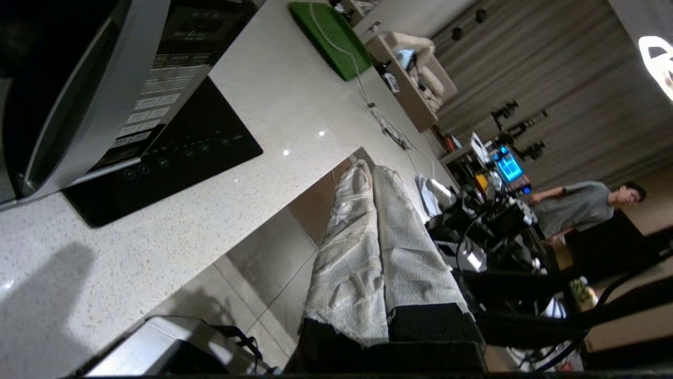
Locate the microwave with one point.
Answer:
(105, 79)

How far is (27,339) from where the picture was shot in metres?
0.274

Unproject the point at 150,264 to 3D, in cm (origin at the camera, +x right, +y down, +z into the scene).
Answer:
(-19.6, 7.6, 36.6)

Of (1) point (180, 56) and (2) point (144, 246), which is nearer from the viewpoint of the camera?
(1) point (180, 56)

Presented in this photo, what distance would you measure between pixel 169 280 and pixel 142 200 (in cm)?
9.7

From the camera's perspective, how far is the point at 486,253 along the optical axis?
67.5 centimetres

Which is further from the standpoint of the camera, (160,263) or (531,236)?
(531,236)

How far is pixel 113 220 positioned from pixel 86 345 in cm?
12.1

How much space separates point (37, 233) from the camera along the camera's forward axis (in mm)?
311

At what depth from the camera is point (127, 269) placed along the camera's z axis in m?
0.348

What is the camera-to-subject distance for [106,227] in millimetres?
354

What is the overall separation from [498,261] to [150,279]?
59.7 cm

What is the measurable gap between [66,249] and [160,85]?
185 millimetres

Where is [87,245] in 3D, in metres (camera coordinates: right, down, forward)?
(-0.241, 0.050, 0.334)

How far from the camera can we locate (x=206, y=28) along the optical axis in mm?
245

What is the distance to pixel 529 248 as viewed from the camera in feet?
2.137

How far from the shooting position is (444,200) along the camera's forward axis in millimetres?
1074

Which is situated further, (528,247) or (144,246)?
(528,247)
